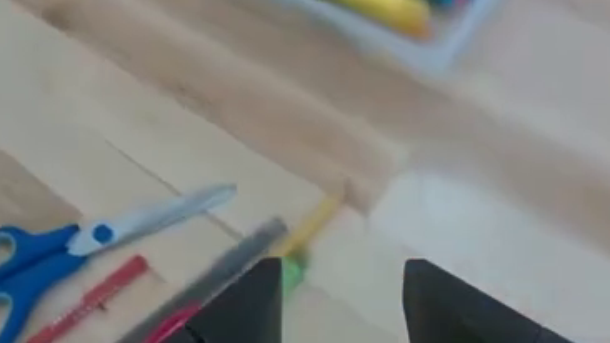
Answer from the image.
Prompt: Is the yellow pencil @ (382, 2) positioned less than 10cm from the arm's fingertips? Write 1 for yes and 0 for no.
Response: 0

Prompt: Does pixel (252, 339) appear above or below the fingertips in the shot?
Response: below

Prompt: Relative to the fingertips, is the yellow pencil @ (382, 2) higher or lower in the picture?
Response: higher

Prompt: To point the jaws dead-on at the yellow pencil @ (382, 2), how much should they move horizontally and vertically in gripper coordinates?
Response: 3.9cm right and 4.6cm up

